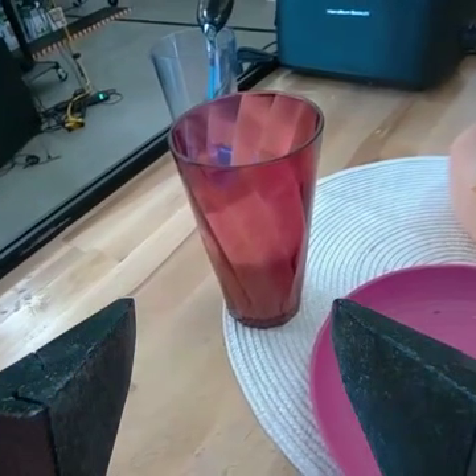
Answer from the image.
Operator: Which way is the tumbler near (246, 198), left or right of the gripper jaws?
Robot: right
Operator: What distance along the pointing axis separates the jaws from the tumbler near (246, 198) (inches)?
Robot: 5.2
